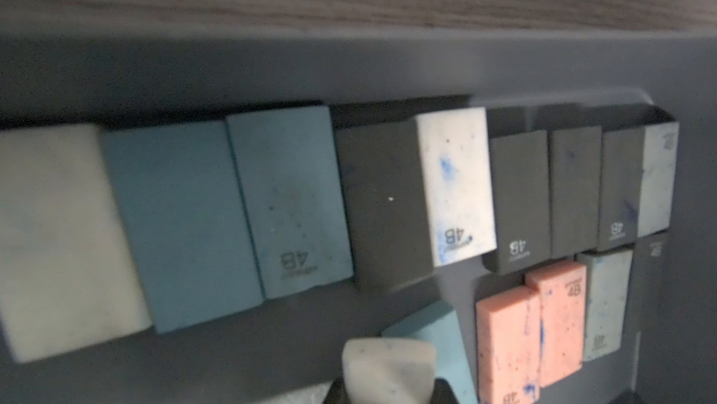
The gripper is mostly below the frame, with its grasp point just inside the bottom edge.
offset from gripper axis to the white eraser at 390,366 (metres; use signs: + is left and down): [-0.001, -0.022]
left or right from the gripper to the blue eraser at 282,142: left
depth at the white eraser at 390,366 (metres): 0.079
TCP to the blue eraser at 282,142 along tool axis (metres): 0.015
